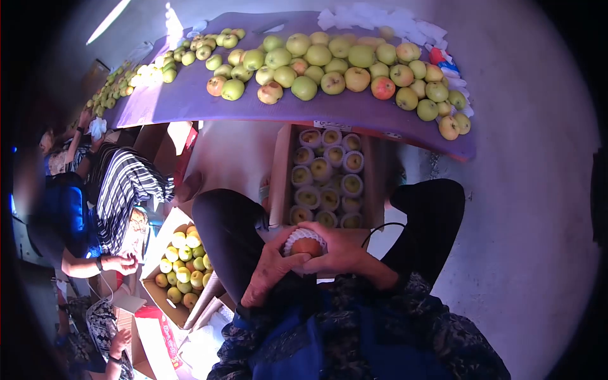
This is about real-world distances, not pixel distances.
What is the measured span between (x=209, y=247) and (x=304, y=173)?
0.415 metres

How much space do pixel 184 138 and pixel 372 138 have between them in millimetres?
889

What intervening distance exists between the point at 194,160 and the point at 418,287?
3.659 ft

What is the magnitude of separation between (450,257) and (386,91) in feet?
1.807

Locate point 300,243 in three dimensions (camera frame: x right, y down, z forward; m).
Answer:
(-0.018, 0.086, 0.349)

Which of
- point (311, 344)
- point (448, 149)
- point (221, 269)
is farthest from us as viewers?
point (448, 149)

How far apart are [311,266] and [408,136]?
40.9 cm

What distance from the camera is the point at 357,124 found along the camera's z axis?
469 millimetres

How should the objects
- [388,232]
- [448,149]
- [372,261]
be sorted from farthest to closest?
[388,232] → [448,149] → [372,261]

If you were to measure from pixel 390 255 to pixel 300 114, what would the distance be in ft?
1.402

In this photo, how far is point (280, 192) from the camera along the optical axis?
615 mm

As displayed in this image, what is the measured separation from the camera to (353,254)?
29.9 cm

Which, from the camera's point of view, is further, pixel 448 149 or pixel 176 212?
pixel 176 212

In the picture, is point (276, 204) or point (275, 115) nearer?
point (275, 115)

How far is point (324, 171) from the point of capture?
685mm

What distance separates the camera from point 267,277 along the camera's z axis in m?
0.311

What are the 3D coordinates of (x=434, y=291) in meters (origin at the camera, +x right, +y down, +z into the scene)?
(0.453, 0.347, 0.539)

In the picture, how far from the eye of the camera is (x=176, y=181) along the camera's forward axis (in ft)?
2.754

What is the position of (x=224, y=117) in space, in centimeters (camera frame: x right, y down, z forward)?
(-24.0, -22.1, 48.1)

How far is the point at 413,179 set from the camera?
86.9 cm

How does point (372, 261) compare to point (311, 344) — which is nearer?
point (311, 344)

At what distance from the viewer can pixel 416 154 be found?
88.8 centimetres

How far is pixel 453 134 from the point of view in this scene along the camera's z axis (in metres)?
0.389
